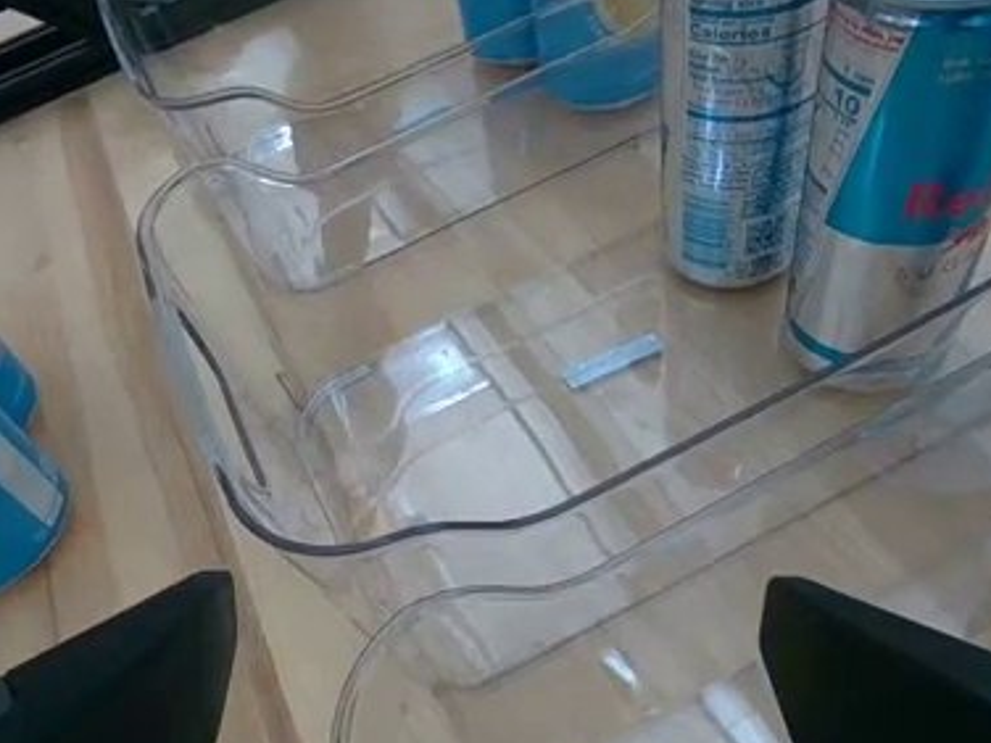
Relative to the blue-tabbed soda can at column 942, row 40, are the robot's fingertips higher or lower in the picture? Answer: The robot's fingertips are lower in the picture.
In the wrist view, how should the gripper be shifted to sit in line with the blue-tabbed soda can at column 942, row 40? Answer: It needs 10.8 cm right and 7.5 cm up.
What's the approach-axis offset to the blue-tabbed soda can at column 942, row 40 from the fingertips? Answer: Roughly 11.9 cm ahead of the tips.
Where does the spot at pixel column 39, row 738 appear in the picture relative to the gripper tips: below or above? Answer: The spot at pixel column 39, row 738 appears below the gripper tips in the picture.
